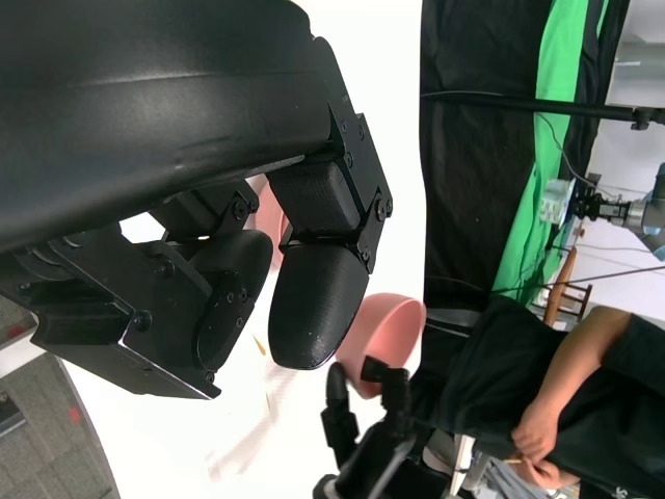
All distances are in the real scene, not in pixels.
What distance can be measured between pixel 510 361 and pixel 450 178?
45.4cm

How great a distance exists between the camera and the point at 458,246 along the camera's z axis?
1095 millimetres

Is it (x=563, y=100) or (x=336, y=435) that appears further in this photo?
(x=563, y=100)

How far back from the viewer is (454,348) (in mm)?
1000

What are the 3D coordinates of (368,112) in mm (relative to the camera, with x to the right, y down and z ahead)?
(36, -163, 489)

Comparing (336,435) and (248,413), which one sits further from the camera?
(248,413)

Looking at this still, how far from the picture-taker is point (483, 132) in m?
0.904

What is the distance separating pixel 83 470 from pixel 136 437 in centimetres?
99.1

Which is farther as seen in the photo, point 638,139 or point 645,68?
point 638,139

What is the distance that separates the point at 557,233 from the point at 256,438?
47.21 inches

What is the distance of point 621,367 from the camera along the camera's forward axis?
32.19 inches

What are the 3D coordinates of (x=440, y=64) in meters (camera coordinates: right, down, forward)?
(0.217, -0.394, 0.875)

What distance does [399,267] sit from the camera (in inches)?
27.22

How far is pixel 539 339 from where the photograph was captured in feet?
3.124

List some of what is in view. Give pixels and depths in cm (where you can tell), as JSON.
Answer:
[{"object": "seated person", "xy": [561, 406], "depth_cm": 86.1}, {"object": "held bowl", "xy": [384, 331]}]

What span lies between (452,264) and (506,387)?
0.345m

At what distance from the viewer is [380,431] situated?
0.354 m

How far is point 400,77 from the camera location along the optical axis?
21.03 inches
